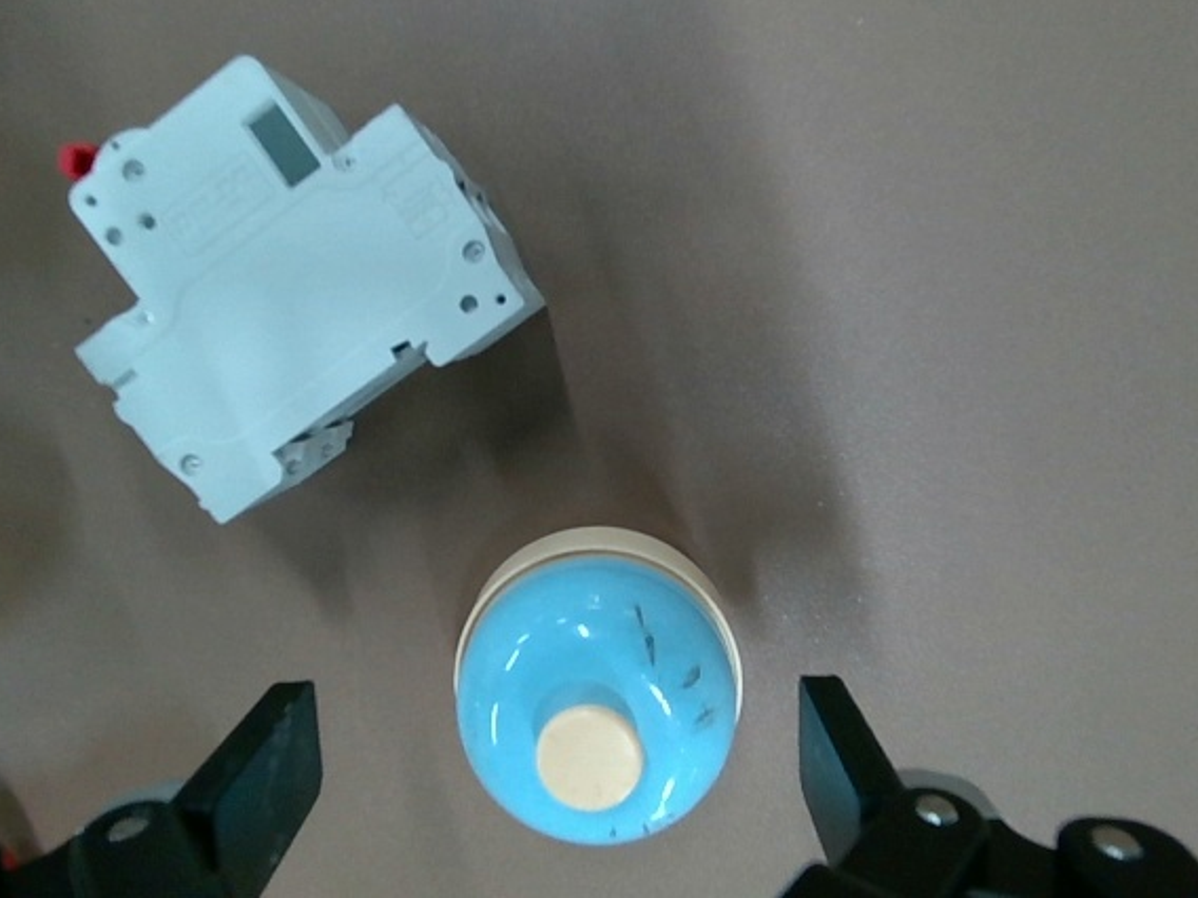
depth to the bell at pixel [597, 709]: 15.1 cm
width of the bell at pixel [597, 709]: 5.8 cm
